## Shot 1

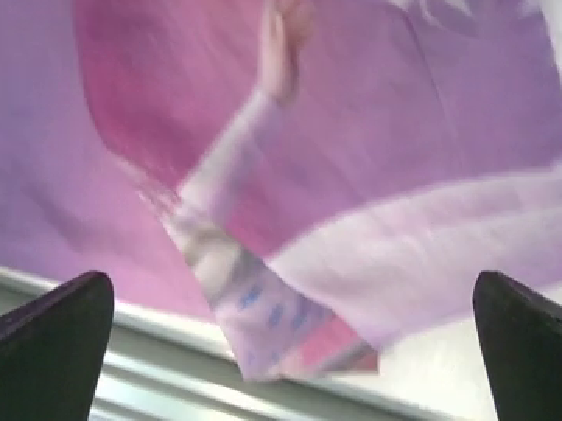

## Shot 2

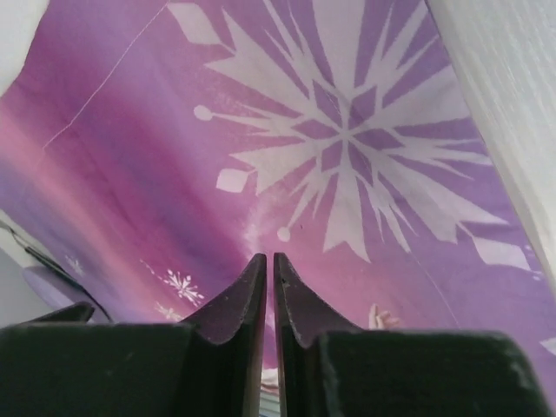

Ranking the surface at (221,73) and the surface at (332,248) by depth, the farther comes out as the surface at (332,248).
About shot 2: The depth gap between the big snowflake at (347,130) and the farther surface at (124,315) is 365mm.
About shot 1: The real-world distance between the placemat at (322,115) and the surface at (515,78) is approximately 81mm.
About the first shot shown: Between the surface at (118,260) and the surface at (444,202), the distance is 170mm.
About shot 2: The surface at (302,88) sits 143mm from the camera.
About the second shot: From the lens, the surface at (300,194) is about 182mm away.
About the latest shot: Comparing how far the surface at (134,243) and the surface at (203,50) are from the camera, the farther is the surface at (134,243).
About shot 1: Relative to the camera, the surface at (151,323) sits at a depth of 345mm.
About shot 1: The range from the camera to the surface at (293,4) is 245mm.
